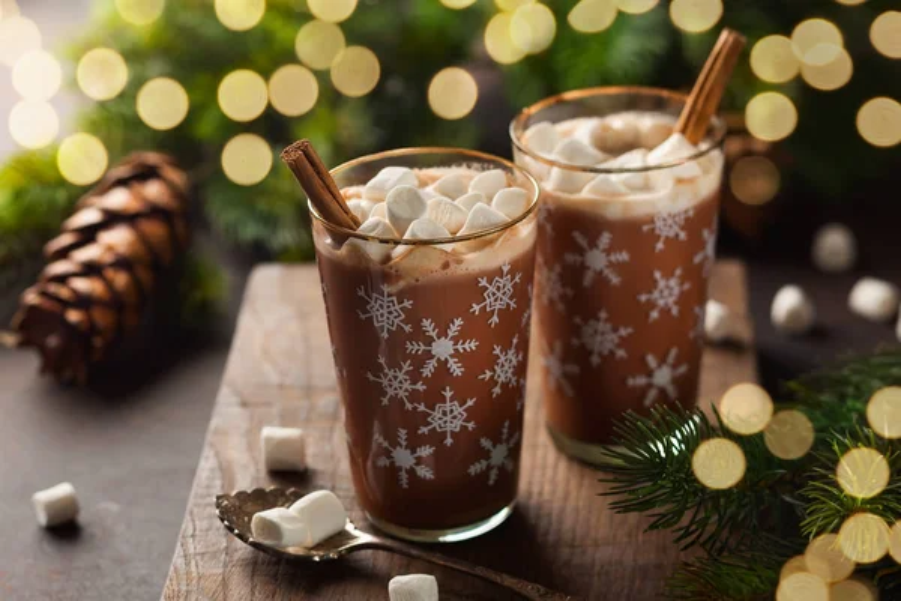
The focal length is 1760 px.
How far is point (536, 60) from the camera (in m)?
0.93
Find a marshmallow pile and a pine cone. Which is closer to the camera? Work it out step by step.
Marshmallow pile: at (433, 206), depth: about 63.0 cm
Pine cone: at (105, 266), depth: about 84.4 cm
Depths: 63.0 < 84.4
Closer to the camera: marshmallow pile
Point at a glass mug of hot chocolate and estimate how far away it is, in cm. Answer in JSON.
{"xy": [433, 335], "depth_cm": 62.8}
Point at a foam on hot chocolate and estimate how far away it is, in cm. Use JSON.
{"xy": [622, 154], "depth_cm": 70.3}
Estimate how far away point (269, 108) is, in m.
0.95
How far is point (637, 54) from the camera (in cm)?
87.9
